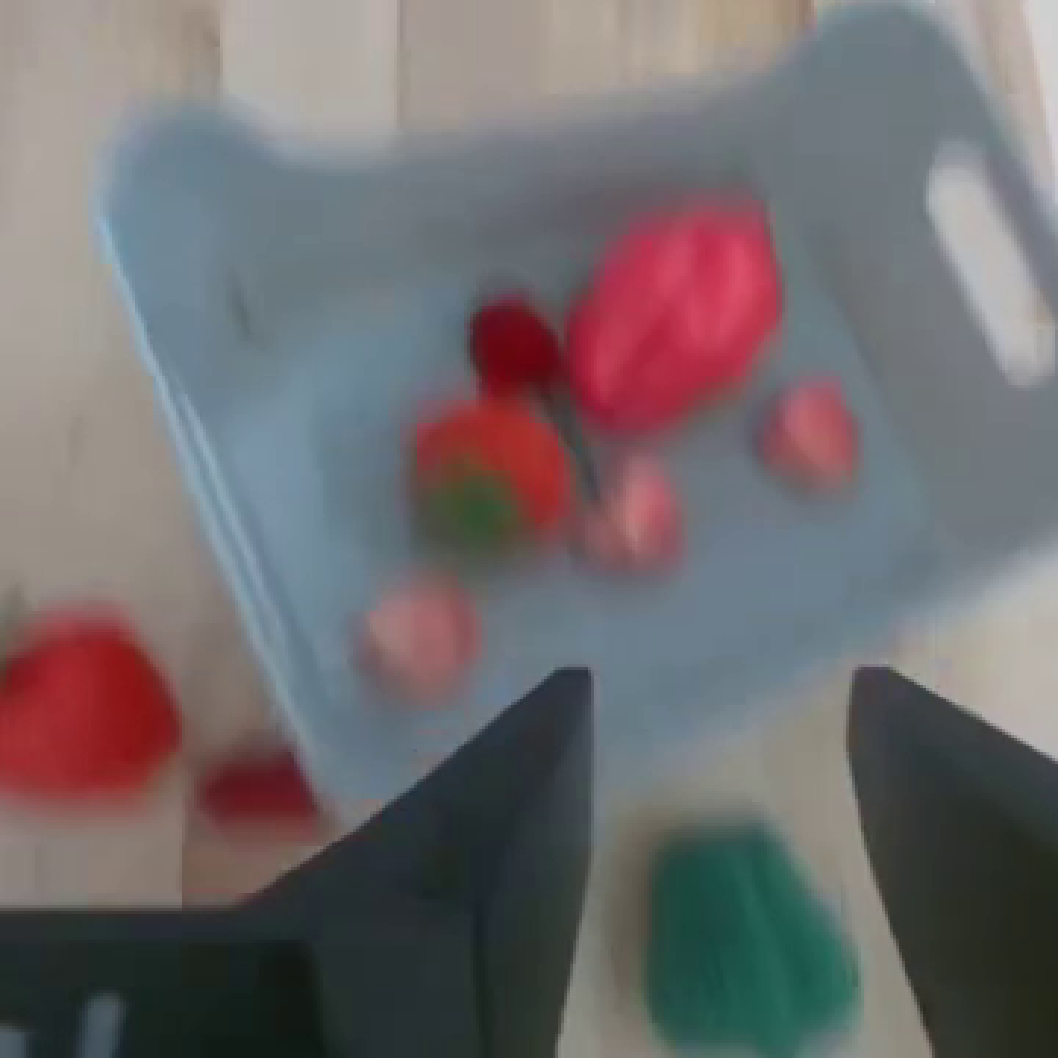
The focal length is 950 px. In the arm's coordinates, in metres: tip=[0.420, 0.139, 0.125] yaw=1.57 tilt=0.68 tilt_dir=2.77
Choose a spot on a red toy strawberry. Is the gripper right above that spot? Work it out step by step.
Red toy strawberry: pixel (54, 724)
Going straight down, the gripper lands at: (533, 751)
Error right in the picture ≈ -0.097 m
Error up in the picture ≈ 0.002 m
Picture right, in the arm's axes = (cos(yaw), sin(yaw)) = (cos(1.57), sin(1.57)) = (0.001, 1.000)
Picture up, in the arm's axes = (-sin(yaw), cos(yaw)) = (-1.000, 0.001)
Move = error right · picture right + error up · picture up = -0.097 · (0.001, 1.000) + 0.002 · (-1.000, 0.001) = (-0.002, -0.097) m
New position = tip + move = (0.420, 0.139) + (-0.002, -0.097) = (0.418, 0.042) m
Distance to move = √((-0.002)² + (-0.097)²) = 0.097 m
Lined up (within 0.02 m)? 0.097 ≥ 0.02, so no
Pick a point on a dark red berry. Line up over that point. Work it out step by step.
Dark red berry: pixel (512, 336)
Going straight down, the gripper lands at: (533, 751)
Error right in the picture ≈ -0.014 m
Error up in the picture ≈ 0.095 m
Picture right, in the arm's axes = (cos(yaw), sin(yaw)) = (cos(1.57), sin(1.57)) = (0.001, 1.000)
Picture up, in the arm's axes = (-sin(yaw), cos(yaw)) = (-1.000, 0.001)
Move = error right · picture right + error up · picture up = -0.014 · (0.001, 1.000) + 0.095 · (-1.000, 0.001) = (-0.095, -0.014) m
New position = tip + move = (0.420, 0.139) + (-0.095, -0.014) = (0.325, 0.125) m
Distance to move = √((-0.095)² + (-0.014)²) = 0.096 m
Lined up already (within 0.02 m)? 0.096 ≥ 0.02, so no
